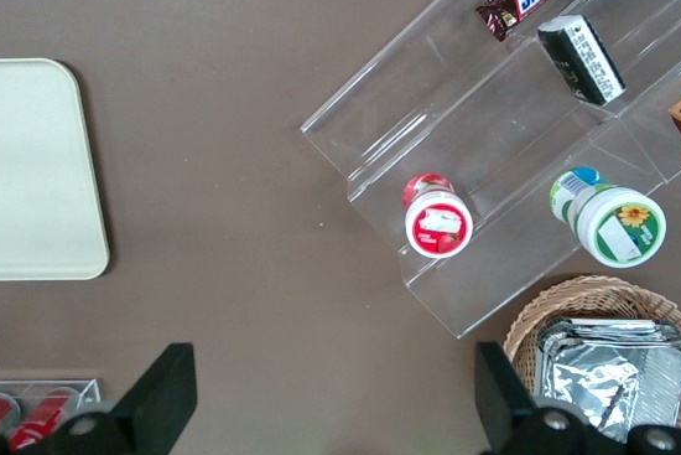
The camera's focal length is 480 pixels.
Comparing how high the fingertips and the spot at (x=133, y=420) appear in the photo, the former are higher.
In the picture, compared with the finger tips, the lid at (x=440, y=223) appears higher.
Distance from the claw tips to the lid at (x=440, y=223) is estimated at 24.8 cm.
